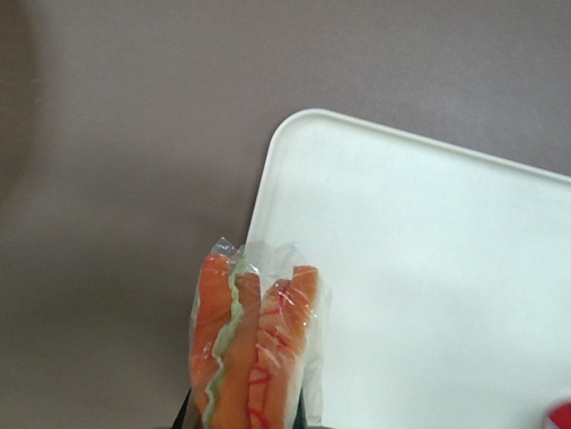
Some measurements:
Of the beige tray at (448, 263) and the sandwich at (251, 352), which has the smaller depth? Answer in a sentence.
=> Between the beige tray at (448, 263) and the sandwich at (251, 352), the one closer to the camera is the sandwich.
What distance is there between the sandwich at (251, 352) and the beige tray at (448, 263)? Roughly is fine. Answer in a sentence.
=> The estimated distance from the beige tray at (448, 263) to the sandwich at (251, 352) is 24 cm.
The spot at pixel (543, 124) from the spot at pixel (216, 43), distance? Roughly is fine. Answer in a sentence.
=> The straight-line distance between the spot at pixel (543, 124) and the spot at pixel (216, 43) is 25 cm.
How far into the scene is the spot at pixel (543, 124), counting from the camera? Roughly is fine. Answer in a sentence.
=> Relative to the camera, the spot at pixel (543, 124) sits at a depth of 31 cm.
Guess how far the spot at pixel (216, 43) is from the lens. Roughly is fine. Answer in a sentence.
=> The depth at the spot at pixel (216, 43) is 33 cm.
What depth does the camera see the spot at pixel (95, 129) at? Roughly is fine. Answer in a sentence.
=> The depth of the spot at pixel (95, 129) is 35 cm.
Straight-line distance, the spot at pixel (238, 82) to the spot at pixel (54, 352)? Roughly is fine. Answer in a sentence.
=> The direct distance between the spot at pixel (238, 82) and the spot at pixel (54, 352) works out to 28 cm.
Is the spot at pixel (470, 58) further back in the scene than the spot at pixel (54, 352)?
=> No.
